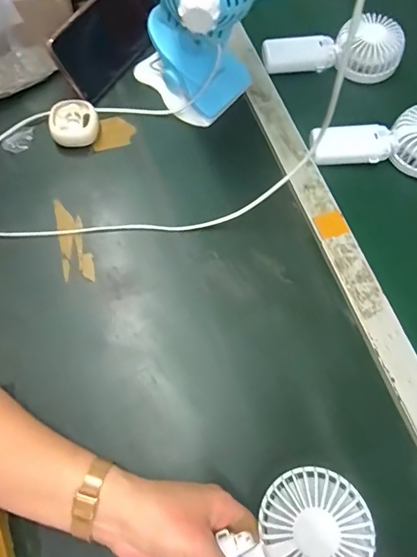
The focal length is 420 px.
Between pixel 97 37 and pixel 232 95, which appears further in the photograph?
pixel 97 37

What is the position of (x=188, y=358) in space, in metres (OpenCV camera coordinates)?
(-0.020, 0.080, 0.422)

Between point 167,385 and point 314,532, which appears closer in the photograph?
point 314,532

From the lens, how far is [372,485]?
1.286ft

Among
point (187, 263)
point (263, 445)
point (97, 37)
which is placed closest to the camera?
point (263, 445)

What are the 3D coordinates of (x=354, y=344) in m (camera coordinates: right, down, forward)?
(0.149, 0.067, 0.428)

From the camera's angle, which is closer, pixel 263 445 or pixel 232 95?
pixel 263 445

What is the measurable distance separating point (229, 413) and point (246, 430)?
0.022 m

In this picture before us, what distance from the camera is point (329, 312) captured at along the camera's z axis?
1.445ft

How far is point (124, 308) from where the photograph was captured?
44.1 cm

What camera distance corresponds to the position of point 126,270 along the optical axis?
17.89 inches

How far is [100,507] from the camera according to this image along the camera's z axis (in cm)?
31.2

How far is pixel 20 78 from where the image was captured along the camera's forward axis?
521mm

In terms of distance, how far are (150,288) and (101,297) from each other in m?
0.051

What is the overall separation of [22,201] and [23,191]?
0.015m

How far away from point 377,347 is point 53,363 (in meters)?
0.325

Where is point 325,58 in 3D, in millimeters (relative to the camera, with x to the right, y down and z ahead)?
(154, -289, 560)

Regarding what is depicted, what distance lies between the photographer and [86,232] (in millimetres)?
468

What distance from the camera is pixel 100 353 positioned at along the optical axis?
422mm

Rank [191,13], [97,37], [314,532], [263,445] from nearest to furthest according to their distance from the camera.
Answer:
[314,532] → [191,13] → [263,445] → [97,37]

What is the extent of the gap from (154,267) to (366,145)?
0.949 feet

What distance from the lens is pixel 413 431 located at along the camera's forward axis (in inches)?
15.67

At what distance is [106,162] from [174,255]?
144 mm
